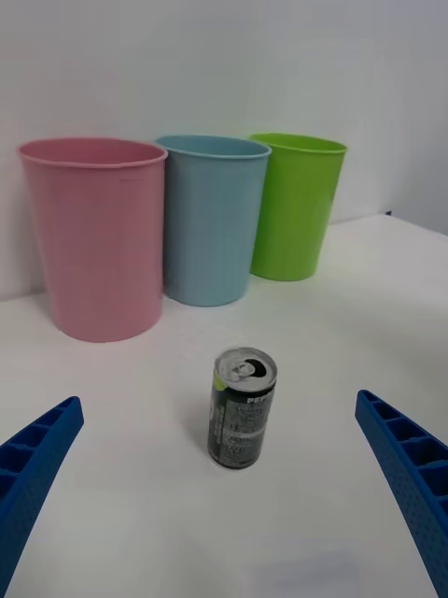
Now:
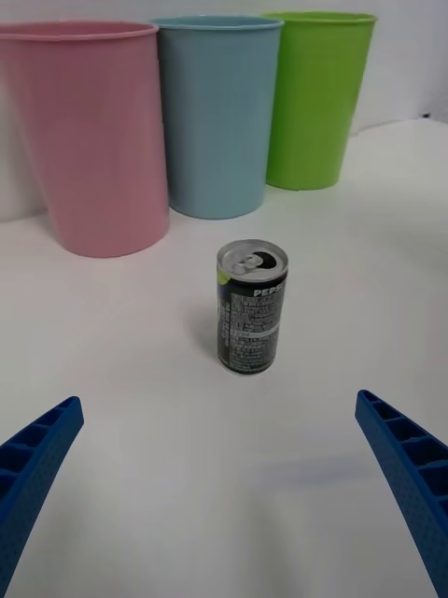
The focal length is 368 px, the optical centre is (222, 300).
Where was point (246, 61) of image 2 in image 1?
[240, 181]
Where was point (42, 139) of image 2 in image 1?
[57, 240]
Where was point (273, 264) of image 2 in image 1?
[264, 373]
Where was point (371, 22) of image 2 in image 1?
[342, 153]
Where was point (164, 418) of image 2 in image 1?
[158, 515]
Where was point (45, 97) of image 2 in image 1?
[66, 208]
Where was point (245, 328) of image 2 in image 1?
[236, 429]
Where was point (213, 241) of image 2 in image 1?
[202, 329]
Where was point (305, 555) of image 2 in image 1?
out of view
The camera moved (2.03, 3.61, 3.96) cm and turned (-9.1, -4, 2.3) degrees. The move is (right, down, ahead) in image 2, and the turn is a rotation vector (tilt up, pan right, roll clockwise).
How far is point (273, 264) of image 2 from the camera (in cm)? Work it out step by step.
In image 1: (264, 373)
Lens distortion: small
Corrected for the turn = (264, 373) rotated by (9.1, 4, -2.3) degrees = (291, 312)
Shift in y = 312 − 264 = 48 px
Pixels from centre = 312 − 300 = 12 px
Depth = (focal length × move down − pixels from centre × move ahead) ÷ shift = (368 × 3.61 − 12 × 3.96) ÷ 48 = (1328.48 − 47.52) ÷ 48 = 1280.96 ÷ 48 = 26.7 cm
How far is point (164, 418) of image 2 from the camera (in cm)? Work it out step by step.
In image 1: (158, 515)
Lens distortion: small
Corrected for the turn = (158, 515) rotated by (9.1, 4, -2.3) degrees = (195, 443)
Shift in x = 195 − 164 = 31 px
Pixels from centre = 195 − 222 = -27 px
Depth = (focal length × move right − pixels from centre × move ahead) ÷ shift = (368 × 2.03 − (-27) × 3.96) ÷ 31 = (747.04 − (-106.92)) ÷ 31 = 853.96 ÷ 31 = 27.5 cm
